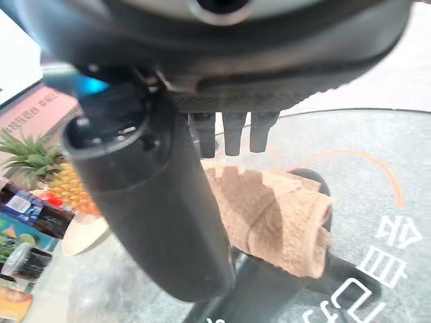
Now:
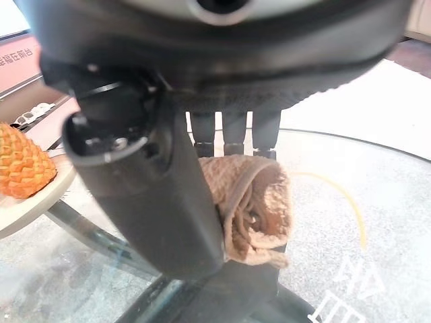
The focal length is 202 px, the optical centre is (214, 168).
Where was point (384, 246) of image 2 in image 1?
[419, 201]
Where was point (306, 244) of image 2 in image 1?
[346, 212]
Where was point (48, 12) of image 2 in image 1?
on the gripper
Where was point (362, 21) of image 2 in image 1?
on the gripper
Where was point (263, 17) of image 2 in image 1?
on the gripper
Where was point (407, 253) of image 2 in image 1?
out of view
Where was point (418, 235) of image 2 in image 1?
out of view
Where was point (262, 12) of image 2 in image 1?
on the gripper
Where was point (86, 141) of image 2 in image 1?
on the gripper
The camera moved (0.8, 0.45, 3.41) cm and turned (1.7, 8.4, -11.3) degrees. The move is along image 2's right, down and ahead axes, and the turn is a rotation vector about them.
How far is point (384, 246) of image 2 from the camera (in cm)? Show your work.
Match in image 1: (419, 201)
Lens distortion: small
Without the rotation = (419, 201) rotated by (-1.7, -8.4, 11.3) degrees = (358, 235)
Parallax in x = 358 - 384 = -26 px
Pixels from centre = 358 - 214 = 144 px
Depth = (focal length * move right - pixels from centre * move ahead) / parallax = (202 * 0.8 - 144 * 3.41) / (-26) = (161.6 - 491.04) / (-26) = -329.44 / (-26) = 12.7 cm
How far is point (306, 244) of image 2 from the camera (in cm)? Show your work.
Match in image 1: (346, 212)
Lens distortion: small
Without the rotation = (346, 212) rotated by (-1.7, -8.4, 11.3) degrees = (298, 235)
Parallax in y = 235 - 244 = -9 px, too small to triangulate
Estimated depth ≈ 15.0 cm
